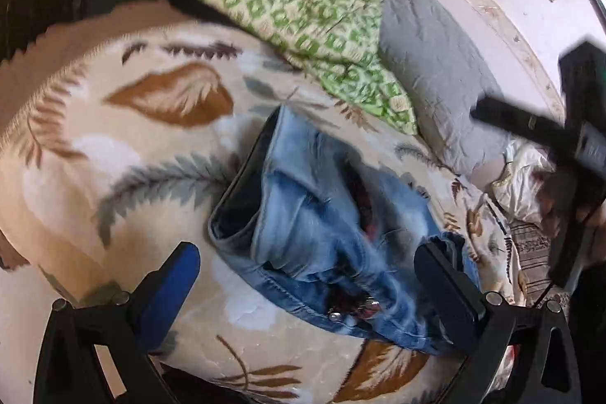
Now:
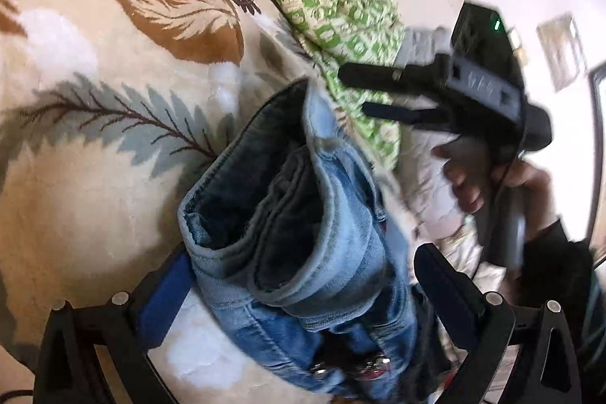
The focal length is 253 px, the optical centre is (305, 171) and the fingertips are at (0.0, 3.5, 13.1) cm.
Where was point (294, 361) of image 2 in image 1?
[308, 305]
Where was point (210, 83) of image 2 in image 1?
[215, 137]
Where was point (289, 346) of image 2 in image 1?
[304, 295]
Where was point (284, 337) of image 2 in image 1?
[297, 288]
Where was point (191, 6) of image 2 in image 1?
[182, 84]
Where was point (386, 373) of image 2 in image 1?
[379, 312]
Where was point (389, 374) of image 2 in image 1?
[382, 314]
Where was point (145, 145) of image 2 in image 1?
[185, 192]
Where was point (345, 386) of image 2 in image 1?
[363, 327]
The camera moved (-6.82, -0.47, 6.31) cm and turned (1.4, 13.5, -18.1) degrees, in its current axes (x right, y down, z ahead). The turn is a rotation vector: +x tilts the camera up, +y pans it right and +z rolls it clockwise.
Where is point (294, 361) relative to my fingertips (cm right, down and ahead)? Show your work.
In image 1: (308, 305)
Lens distortion: significant, but it mostly cancels in the depth
Without the rotation = (308, 305) rotated by (-1.4, -13.5, 18.1) degrees = (202, 304)
Shift in x = 202 − 294 = -92 px
Pixels from centre = 202 − 305 = -103 px
Depth = (focal length × move right − pixels from centre × move ahead) ÷ shift = (253 × (-6.82) − (-103) × 6.31) ÷ (-92) = (-1725.46 − (-649.93)) ÷ (-92) = -1075.53 ÷ (-92) = 11.7 cm
Right of the camera ≈ -0.7 cm
Down from the camera ≈ 11.1 cm
Offset = (right, down, depth) − fingertips = (-0.7, 11.1, 11.7) − (0.0, 3.5, 13.1) = (-0.7, 7.6, -1.4) cm
Would closing now pinch that exact spot? no
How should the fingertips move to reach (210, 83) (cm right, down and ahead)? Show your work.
In image 1: (215, 137)
Lens distortion: significant, but it mostly cancels in the depth
Without the rotation = (215, 137) rotated by (-1.4, -13.5, 18.1) degrees = (159, 100)
Shift in x = 159 − 210 = -51 px
Pixels from centre = 159 − 305 = -146 px
Depth = (focal length × move right − pixels from centre × move ahead) ÷ shift = (253 × (-6.82) − (-146) × 6.31) ÷ (-51) = (-1725.46 − (-921.26)) ÷ (-51) = -804.2 ÷ (-51) = 15.8 cm
Right of the camera ≈ -6.6 cm
Down from the camera ≈ -6.1 cm
Offset = (right, down, depth) − fingertips = (-6.6, -6.1, 15.8) − (0.0, 3.5, 13.1) = (-6.6, -9.6, 2.7) cm
Would closing now pinch that exact spot? no
